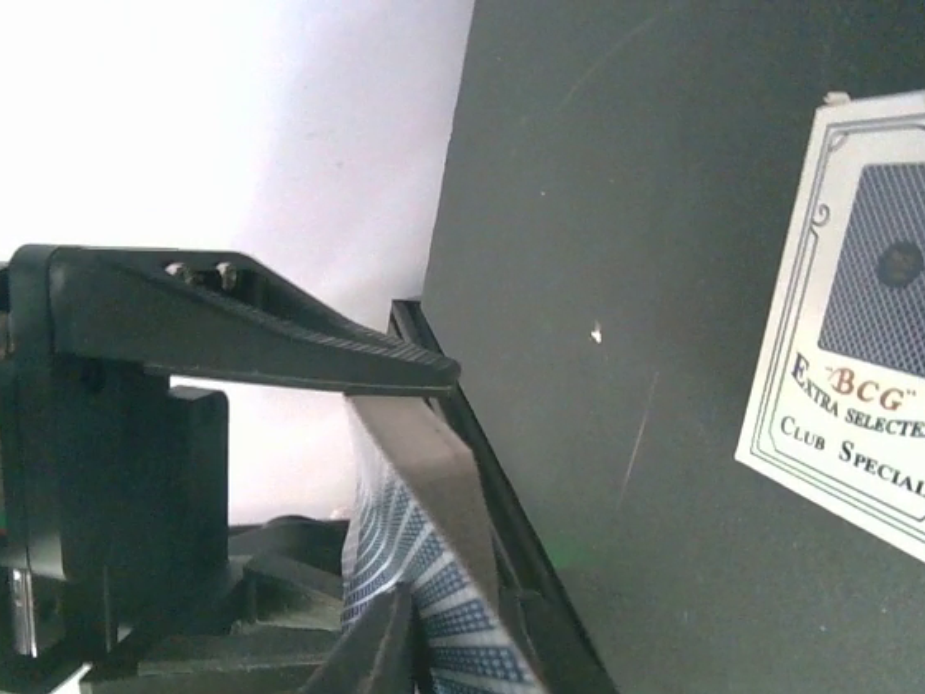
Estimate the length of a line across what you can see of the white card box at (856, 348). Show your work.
Real size ≈ 9.2 cm
Opposite edges: (856, 101), (856, 524)
Size in the image = 524 - 101 = 423 px
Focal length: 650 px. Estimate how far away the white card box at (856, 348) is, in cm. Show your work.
Depth = focal length * real size / size in the image = 650 * 9.2 / 423 = 14.1 cm
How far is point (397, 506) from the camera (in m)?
0.11
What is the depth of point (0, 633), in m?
0.14
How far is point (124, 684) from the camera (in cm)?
14.5
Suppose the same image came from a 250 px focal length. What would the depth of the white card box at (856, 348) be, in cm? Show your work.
Depth = focal length * real size / size in the image = 250 * 9.2 / 423 = 5.4 cm
